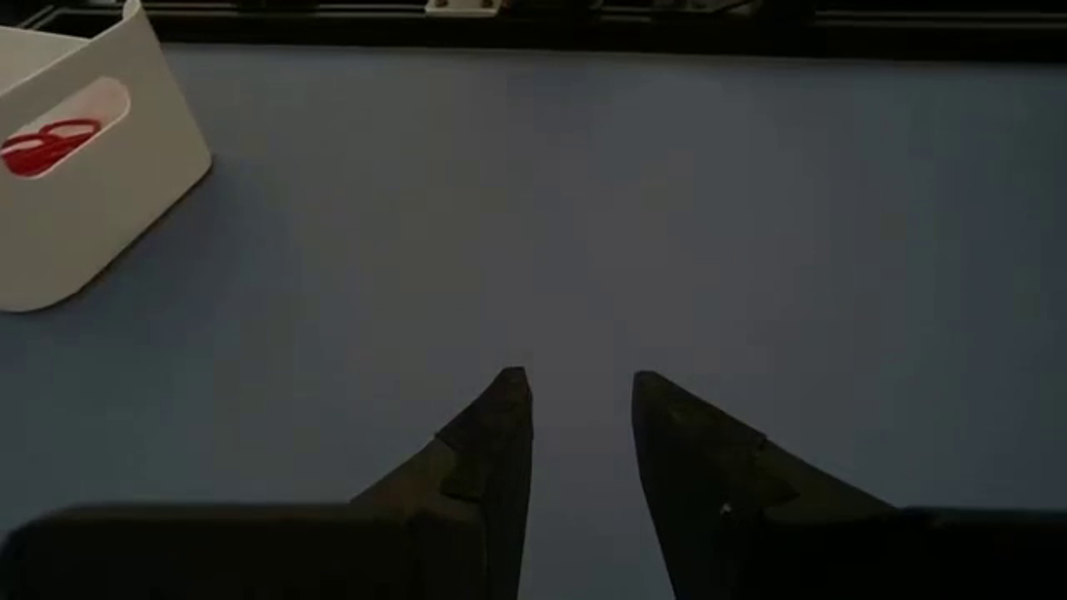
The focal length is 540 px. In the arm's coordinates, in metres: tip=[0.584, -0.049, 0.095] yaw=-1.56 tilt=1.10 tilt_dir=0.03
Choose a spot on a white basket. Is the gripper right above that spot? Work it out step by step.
White basket: at (67, 200)
Where the gripper would land: (581, 536)
Offset right in the picture: about -0.209 m
Offset up in the picture: about 0.122 m
Picture right, in the arm's axes = (cos(yaw), sin(yaw)) = (cos(-1.56), sin(-1.56)) = (0.011, -1.000)
Picture up, in the arm's axes = (-sin(yaw), cos(yaw)) = (1.000, 0.011)
Move = offset right * picture right + offset up * picture up = -0.209 * (0.011, -1.000) + 0.122 * (1.000, 0.011) = (0.120, 0.210) m
New position = tip + move = (0.584, -0.049) + (0.120, 0.210) = (0.704, 0.161) m
Distance to move = sqrt(0.120^2 + 0.210^2) = 0.242 m
Lined up (within 0.02 m)? 0.242 >= 0.02, so no
